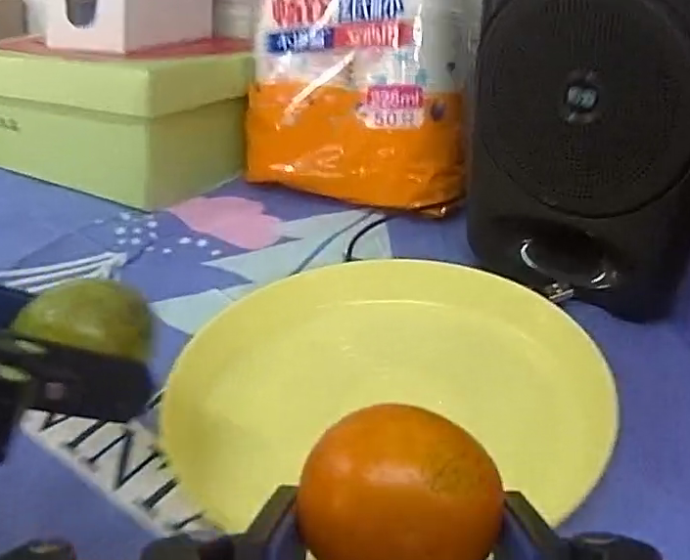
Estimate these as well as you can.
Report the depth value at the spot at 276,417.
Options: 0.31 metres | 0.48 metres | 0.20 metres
0.31 metres
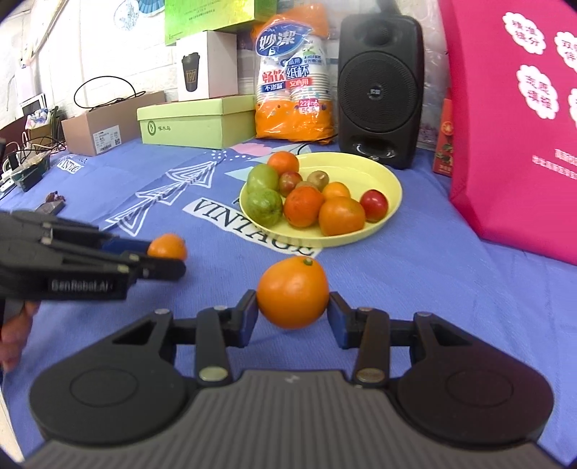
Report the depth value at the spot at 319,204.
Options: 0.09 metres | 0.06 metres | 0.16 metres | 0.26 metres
0.26 metres
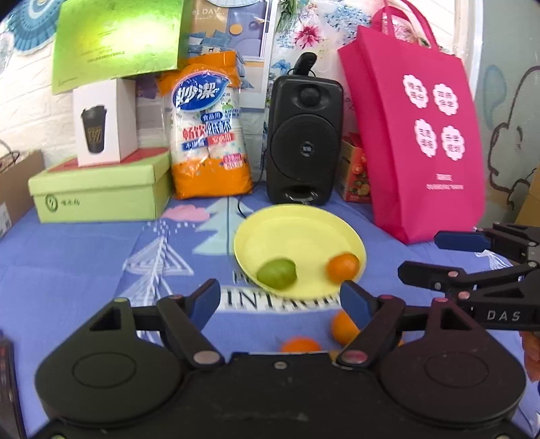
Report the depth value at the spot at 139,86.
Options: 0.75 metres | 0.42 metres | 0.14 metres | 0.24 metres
0.42 metres
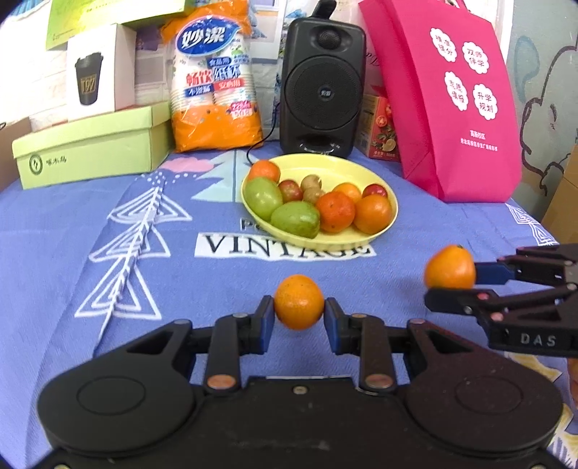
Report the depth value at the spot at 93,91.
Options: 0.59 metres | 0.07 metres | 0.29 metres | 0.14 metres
0.29 metres
